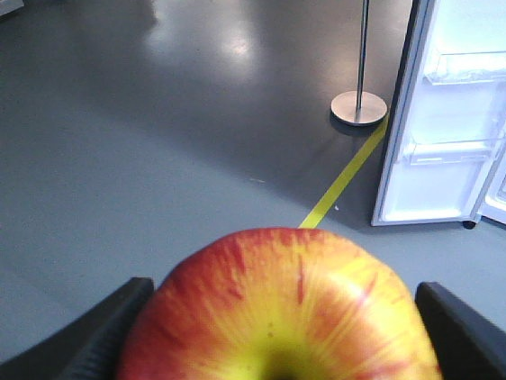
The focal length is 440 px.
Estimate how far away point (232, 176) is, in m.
1.881
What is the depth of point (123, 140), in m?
2.063
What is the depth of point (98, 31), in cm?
284.9
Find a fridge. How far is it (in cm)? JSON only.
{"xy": [481, 138], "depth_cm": 133.6}
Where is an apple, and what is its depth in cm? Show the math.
Position in the image: (281, 330)
Edges: (131, 329), (424, 329)
Size in the image = 424 - 131 = 293 px
Real size ≈ 6.1 cm
Distance from the camera = focal length × real size / size in the image = 440 × 6.1 / 293 = 9.2 cm
